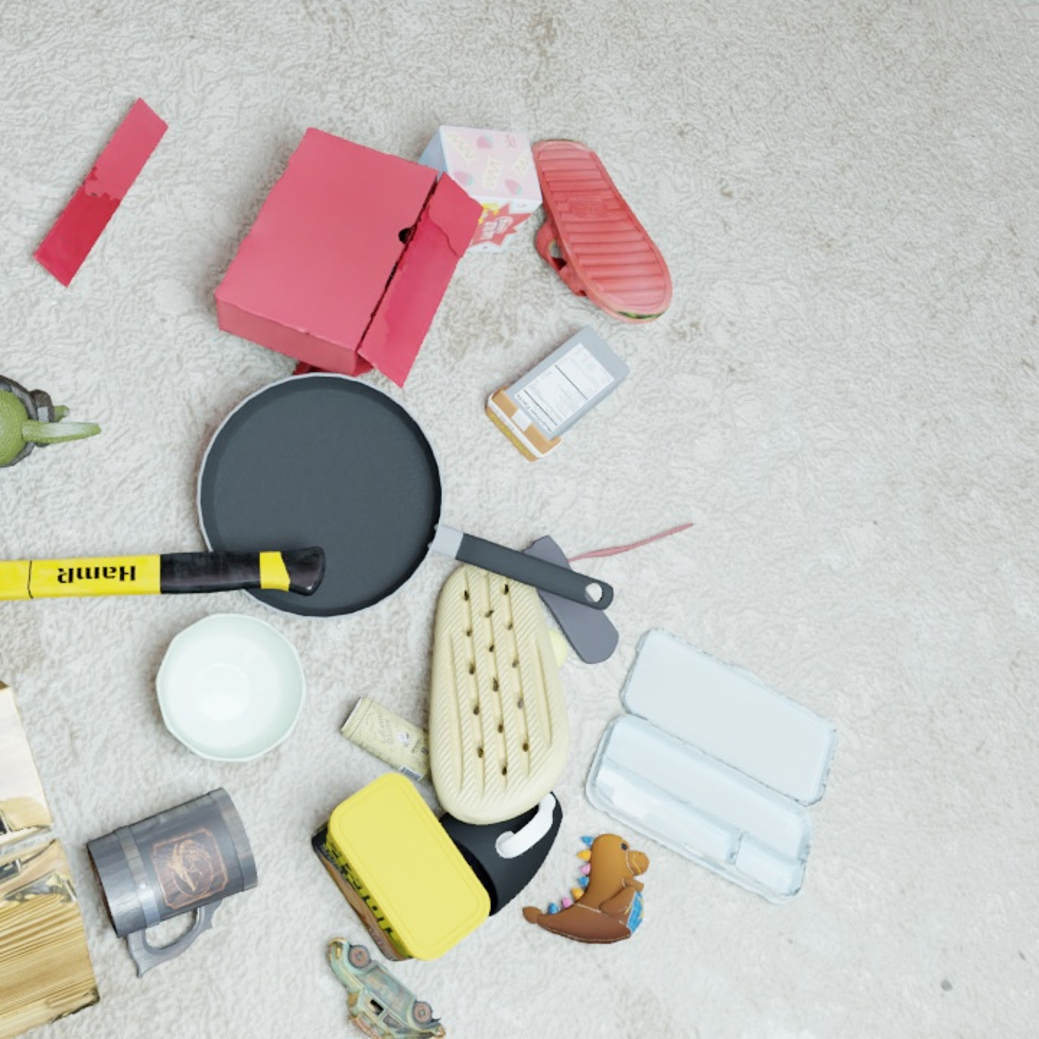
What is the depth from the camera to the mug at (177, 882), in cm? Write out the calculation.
Opposite edges: (108, 911), (252, 853)
True size across the line of sight: about 11.6 cm
Apparent size = sqrt((252 - 108)^2 + (911 - 853)^2) = 155 px
Focal length: about 1320 px
Depth = focal length * true size / apparent size = 1320 * 11.6 / 155 = 98.8 cm
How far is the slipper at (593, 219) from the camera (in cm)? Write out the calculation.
Opposite edges: (535, 143), (651, 320)
True size across the line of sight: about 21.0 cm
Apparent size = sqrt((651 - 535)^2 + (320 - 143)^2) = 212 px
Depth = focal length * true size / apparent size = 1320 * 21.0 / 212 = 130.8 cm
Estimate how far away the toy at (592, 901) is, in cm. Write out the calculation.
Opposite edges: (522, 909), (642, 909)
True size across the line of sight: about 9.9 cm
Apparent size = 642 - 522 = 120 px
Depth = focal length * true size / apparent size = 1320 * 9.9 / 120 = 108.9 cm
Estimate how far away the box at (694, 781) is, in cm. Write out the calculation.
Opposite edges: (602, 734), (811, 842)
True size across the line of sight: about 20.6 cm
Apparent size = sqrt((811 - 602)^2 + (842 - 734)^2) = 235 px
Depth = focal length * true size / apparent size = 1320 * 20.6 / 235 = 115.7 cm
